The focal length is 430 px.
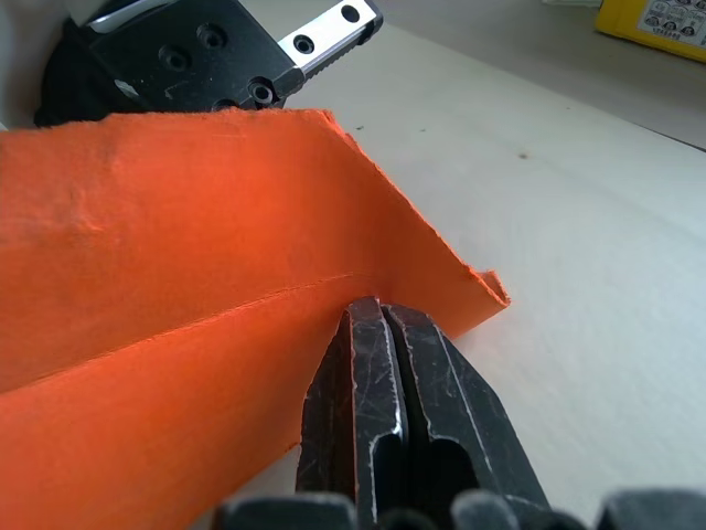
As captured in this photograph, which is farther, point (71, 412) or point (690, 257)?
point (690, 257)

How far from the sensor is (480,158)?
0.181 m

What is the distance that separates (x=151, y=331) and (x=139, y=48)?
0.211 ft

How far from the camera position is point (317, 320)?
105mm

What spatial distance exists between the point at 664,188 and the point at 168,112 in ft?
0.574

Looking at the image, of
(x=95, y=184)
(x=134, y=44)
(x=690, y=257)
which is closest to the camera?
(x=95, y=184)

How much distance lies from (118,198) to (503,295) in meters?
0.104

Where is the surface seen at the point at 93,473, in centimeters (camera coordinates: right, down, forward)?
(-5.1, 4.2, 8.5)

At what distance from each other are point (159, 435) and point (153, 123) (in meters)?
0.063

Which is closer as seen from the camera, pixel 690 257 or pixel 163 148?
pixel 163 148

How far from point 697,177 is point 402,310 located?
5.99 inches

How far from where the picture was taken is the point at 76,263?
0.076 metres

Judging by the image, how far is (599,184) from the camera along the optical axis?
166 mm

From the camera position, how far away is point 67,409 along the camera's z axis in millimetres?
82

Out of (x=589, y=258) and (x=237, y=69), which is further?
(x=589, y=258)

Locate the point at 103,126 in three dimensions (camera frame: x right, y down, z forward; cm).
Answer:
(-4.3, -2.4, 7.4)

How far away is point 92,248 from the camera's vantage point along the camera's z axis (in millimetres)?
76

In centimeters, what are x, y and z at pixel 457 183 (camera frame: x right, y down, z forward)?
(4.2, -3.1, 17.2)

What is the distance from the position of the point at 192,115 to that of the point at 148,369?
52 millimetres

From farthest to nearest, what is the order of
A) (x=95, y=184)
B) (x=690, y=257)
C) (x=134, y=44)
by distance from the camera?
(x=690, y=257) → (x=134, y=44) → (x=95, y=184)

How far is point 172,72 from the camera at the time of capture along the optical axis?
100 millimetres

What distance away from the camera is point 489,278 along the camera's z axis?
133 mm

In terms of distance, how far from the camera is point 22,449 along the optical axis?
79 millimetres
